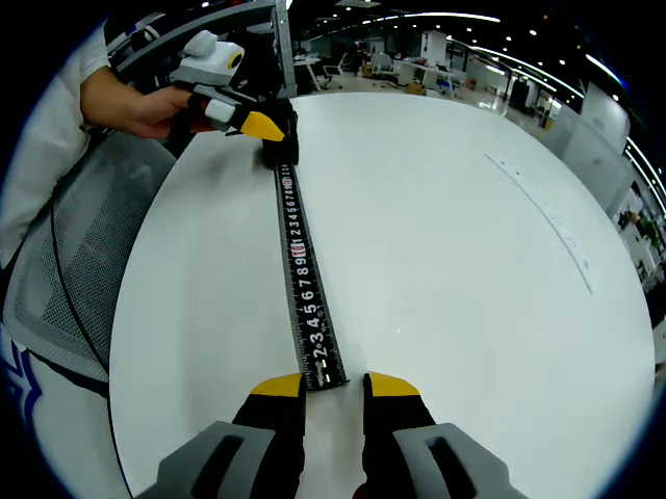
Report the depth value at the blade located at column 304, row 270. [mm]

It's 162 millimetres away.

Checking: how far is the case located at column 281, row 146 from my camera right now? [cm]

It's roughly 24.2 centimetres from the lens.

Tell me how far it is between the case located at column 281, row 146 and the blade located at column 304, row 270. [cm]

Estimated: 17.9 centimetres.

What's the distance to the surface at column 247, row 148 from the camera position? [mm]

About 318 millimetres.

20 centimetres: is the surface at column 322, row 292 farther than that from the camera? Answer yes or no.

no

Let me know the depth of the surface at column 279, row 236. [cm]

It's 18.8 centimetres away.

